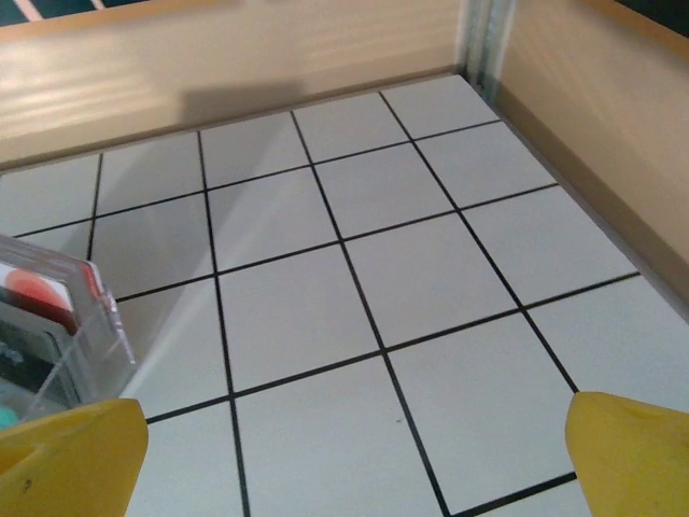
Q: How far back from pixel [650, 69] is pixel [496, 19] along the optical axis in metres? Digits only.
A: 0.141
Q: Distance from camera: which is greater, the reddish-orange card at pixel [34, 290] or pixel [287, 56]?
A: pixel [287, 56]
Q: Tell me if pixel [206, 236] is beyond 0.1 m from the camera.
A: Yep
